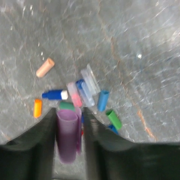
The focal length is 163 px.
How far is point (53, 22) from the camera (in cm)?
21.0
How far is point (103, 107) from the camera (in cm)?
23.8
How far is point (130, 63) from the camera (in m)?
0.208
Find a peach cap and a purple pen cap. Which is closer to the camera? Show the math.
Peach cap: at (45, 67), depth ≈ 23.3 cm
Purple pen cap: at (67, 135), depth ≈ 12.1 cm
Comparison: 12.1 < 23.3
Answer: purple pen cap
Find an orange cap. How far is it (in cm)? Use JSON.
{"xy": [38, 108], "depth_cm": 27.3}
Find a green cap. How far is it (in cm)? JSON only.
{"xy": [113, 119], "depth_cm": 24.1}
